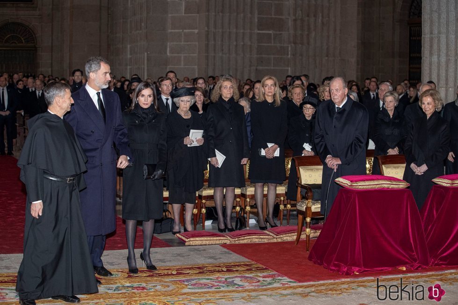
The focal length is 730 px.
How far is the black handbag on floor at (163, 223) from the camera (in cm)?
857.0
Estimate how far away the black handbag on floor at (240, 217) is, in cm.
897.7
